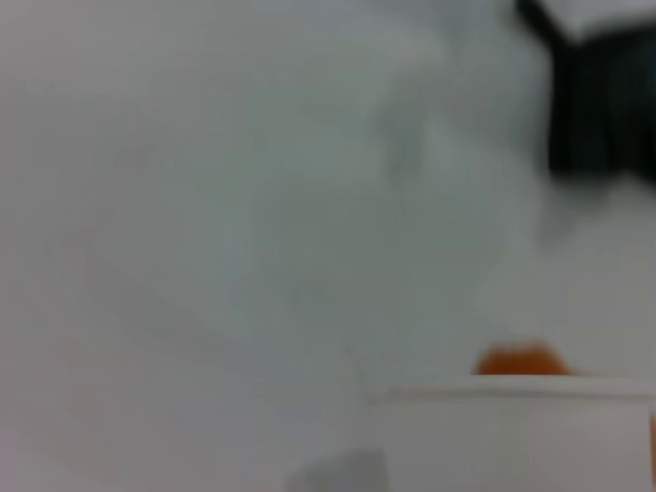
Operator: Work out how far pixel 608,334 is from the camera's viewpoint. (Unit: mm) Answer in JSON.
Robot: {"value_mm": 291}
Operator: Pixel 292,382 — depth, in mm? Answer in JSON.
Robot: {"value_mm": 278}
Operator: Estimate, in the real 3D scene, the distance from pixel 201,264 to pixel 292,382. (Unit: mm) Answer in JSON.
Robot: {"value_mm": 66}
Operator: Estimate depth: pixel 201,264. (Unit: mm) Answer in JSON.
Robot: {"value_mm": 310}
Operator: Estimate the true distance between pixel 608,334 and pixel 242,477. (Unit: mm) Answer in JSON.
Robot: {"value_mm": 148}
